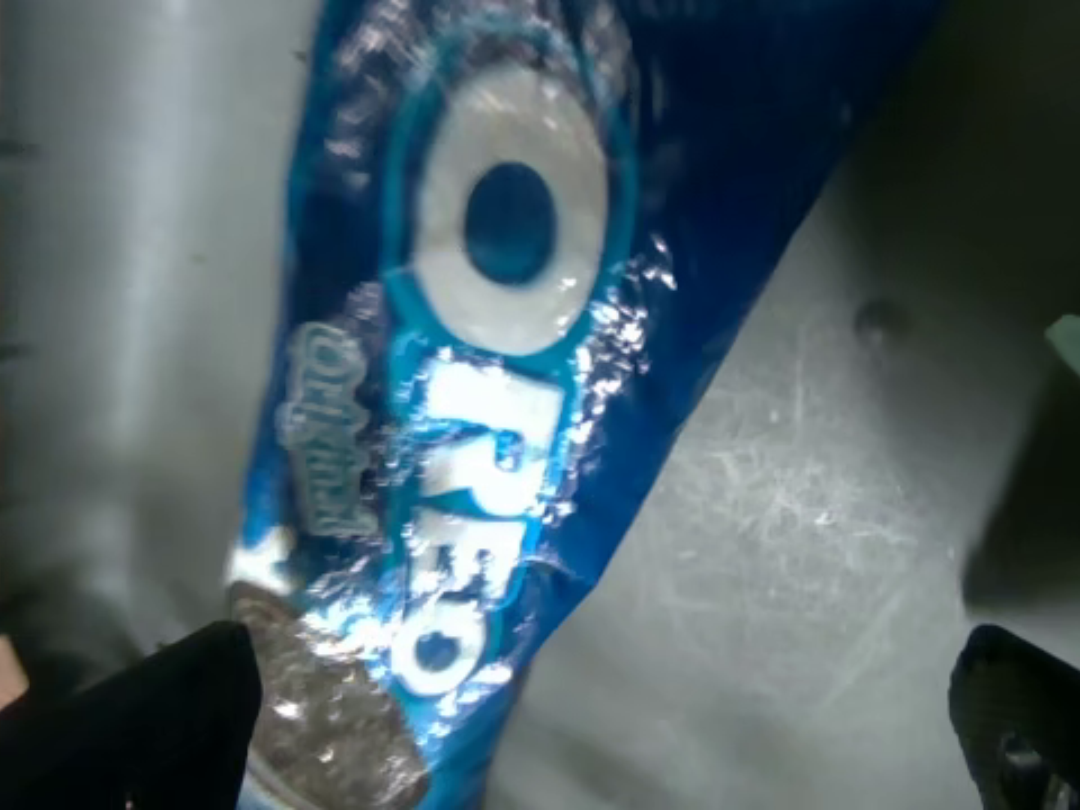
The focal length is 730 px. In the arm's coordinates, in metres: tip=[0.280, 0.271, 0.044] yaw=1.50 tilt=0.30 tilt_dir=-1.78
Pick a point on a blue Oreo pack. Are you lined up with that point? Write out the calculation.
Blue Oreo pack: at (565, 154)
Where the gripper would land: (638, 558)
Error right in the image ≈ -0.003 m
Error up in the image ≈ 0.063 m
Image right, in the arm's axes = (cos(yaw), sin(yaw)) = (cos(1.50), sin(1.50)) = (0.071, 0.997)
Image up, in the arm's axes = (-sin(yaw), cos(yaw)) = (-0.997, 0.071)
Move = error right * image right + error up * image up = -0.003 * (0.071, 0.997) + 0.063 * (-0.997, 0.071) = (-0.063, 0.001) m
Goal = tip + move = (0.280, 0.271) + (-0.063, 0.001) = (0.217, 0.272) m
Length of the move = sqrt((-0.063)^2 + 0.001^2) = 0.063 m
Lined up (within 0.02 m)? 0.063 >= 0.02, so no
